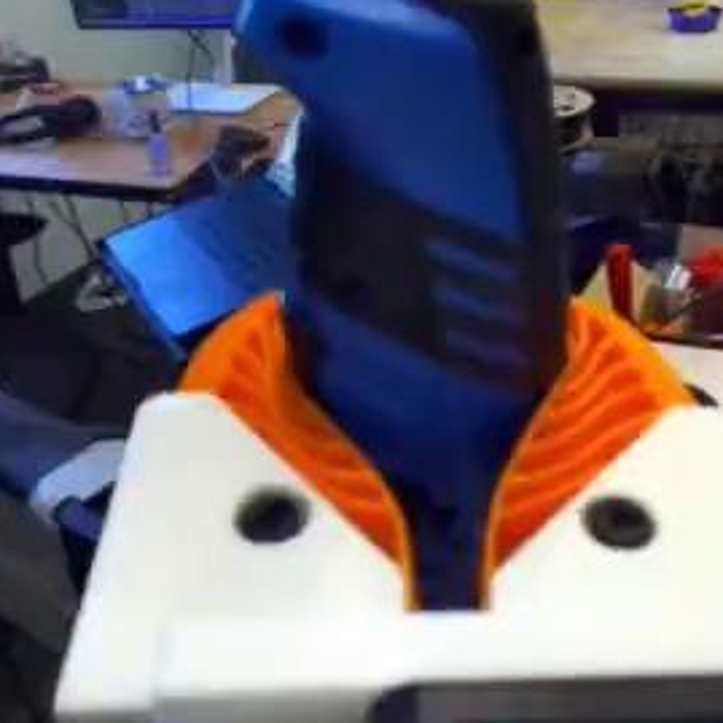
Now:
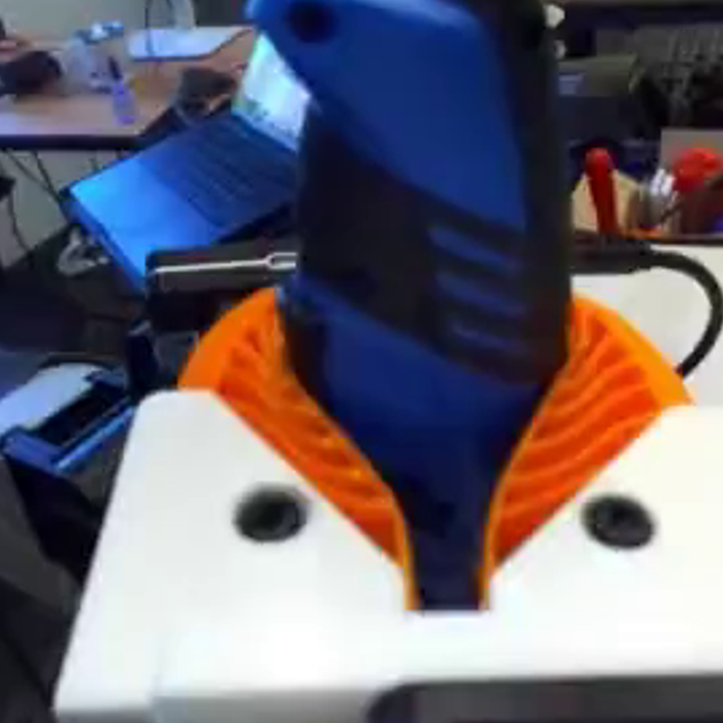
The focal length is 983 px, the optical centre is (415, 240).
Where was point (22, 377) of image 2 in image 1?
[76, 448]
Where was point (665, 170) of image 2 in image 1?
[681, 266]
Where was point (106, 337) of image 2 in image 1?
[123, 375]
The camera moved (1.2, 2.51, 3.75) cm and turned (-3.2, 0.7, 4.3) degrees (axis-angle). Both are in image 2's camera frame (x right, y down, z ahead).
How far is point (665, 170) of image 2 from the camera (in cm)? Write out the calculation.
Match in image 1: (681, 266)
Lens distortion: small
Without the rotation = (681, 266) rotated by (3.2, -0.7, -4.3) degrees = (667, 192)
Parallax in y = 192 - 170 = 22 px
Pixels from centre = 192 - 240 = -48 px
Depth = (focal length × move down - pixels from centre × move ahead) / parallax = (983 × 2.51 - (-48) × 3.75) / 22 = (2467.33 - (-180)) / 22 = 2647.33 / 22 = 120.3 cm
